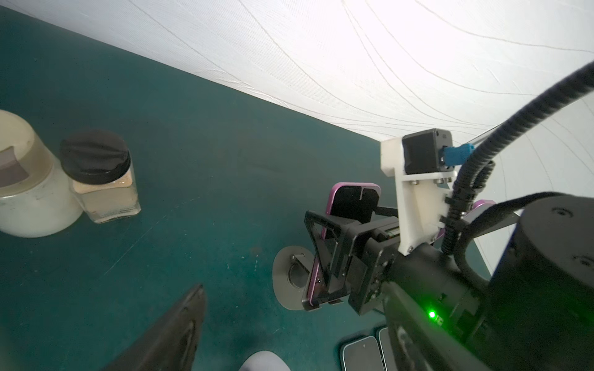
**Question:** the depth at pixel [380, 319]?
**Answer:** 35.4 centimetres

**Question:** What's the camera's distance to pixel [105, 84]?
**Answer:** 30.0 centimetres

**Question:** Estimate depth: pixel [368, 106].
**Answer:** 52.2 centimetres

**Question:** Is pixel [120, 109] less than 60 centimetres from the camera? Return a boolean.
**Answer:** True

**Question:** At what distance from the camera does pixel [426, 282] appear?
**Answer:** 15.0 centimetres

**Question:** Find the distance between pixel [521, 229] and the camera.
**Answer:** 9.4 centimetres

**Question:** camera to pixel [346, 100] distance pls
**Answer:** 49.6 centimetres

